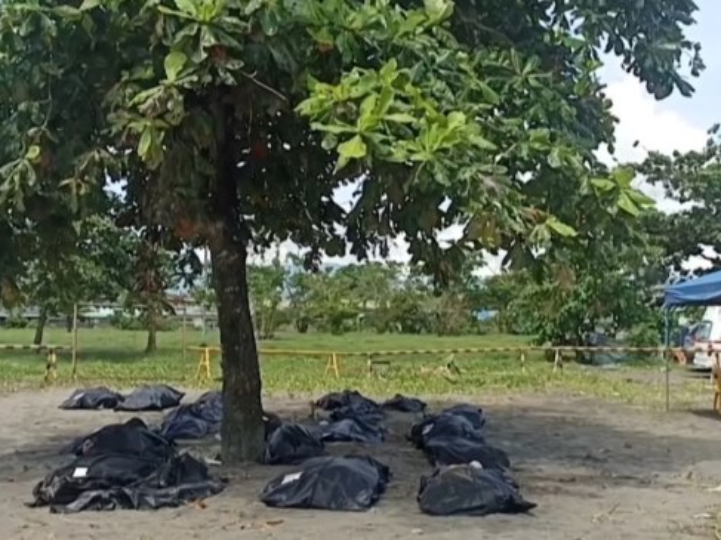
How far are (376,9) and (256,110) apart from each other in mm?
1272

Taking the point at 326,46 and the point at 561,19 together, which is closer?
the point at 326,46

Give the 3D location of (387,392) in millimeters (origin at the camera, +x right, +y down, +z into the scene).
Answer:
(410, 1886, 17169)

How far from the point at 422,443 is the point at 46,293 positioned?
4.83 meters

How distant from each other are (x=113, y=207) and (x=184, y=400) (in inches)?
214

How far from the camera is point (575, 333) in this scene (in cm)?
2466

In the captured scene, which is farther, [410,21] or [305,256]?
[305,256]

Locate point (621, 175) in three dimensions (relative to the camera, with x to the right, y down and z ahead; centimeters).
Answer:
(172, -63, 733)

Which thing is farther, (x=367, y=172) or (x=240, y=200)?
(x=240, y=200)

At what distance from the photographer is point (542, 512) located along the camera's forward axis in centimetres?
734

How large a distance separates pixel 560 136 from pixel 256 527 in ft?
11.4

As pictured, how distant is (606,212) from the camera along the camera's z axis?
7.51m

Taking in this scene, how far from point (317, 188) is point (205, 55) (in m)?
3.14

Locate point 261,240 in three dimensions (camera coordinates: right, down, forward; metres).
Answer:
(-0.97, -0.29, 11.04)

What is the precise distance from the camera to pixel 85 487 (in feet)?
25.4

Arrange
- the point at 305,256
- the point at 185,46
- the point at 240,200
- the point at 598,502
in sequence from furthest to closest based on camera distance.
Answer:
the point at 305,256
the point at 240,200
the point at 598,502
the point at 185,46

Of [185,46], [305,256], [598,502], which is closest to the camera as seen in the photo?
[185,46]

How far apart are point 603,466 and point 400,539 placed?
3.57 m

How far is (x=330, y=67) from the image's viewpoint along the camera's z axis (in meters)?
7.32

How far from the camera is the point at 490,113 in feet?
25.7

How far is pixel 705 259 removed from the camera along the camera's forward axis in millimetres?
28601

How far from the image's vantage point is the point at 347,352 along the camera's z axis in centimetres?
2317

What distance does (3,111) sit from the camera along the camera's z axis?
7979 mm
